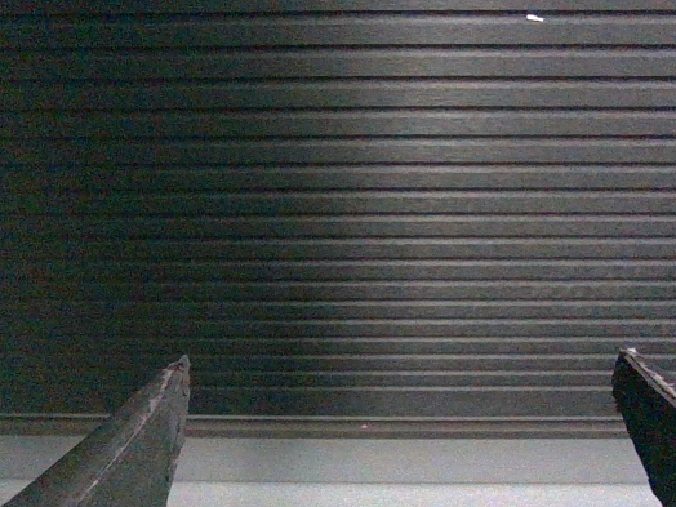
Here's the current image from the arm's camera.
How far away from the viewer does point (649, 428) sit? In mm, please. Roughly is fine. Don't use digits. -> eighty-four millimetres
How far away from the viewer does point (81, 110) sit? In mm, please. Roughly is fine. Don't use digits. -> four hundred six millimetres
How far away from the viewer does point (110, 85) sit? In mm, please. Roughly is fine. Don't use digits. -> three hundred ninety-eight millimetres
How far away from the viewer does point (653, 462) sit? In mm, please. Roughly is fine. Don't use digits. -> eighty-four millimetres
